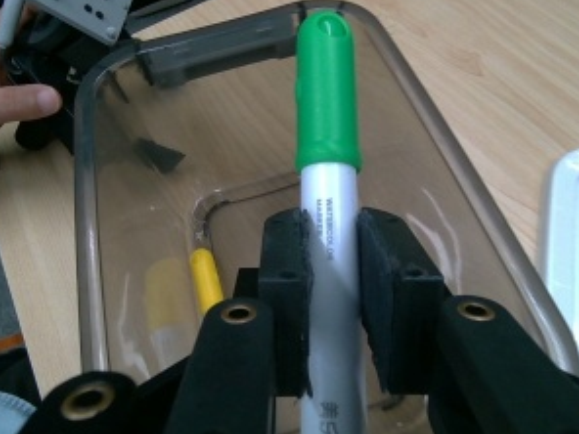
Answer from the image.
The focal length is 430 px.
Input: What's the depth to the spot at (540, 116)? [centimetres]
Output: It's roughly 34.1 centimetres from the lens.
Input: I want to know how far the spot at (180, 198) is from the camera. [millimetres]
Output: That's 333 millimetres.
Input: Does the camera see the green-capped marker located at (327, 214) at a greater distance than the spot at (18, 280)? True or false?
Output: False.
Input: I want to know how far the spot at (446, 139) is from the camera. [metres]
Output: Maybe 0.183 metres.
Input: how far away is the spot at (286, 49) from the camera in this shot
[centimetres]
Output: Depth: 25.1 centimetres.
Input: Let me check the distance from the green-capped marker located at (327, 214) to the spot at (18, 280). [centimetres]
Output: The distance is about 30.0 centimetres.
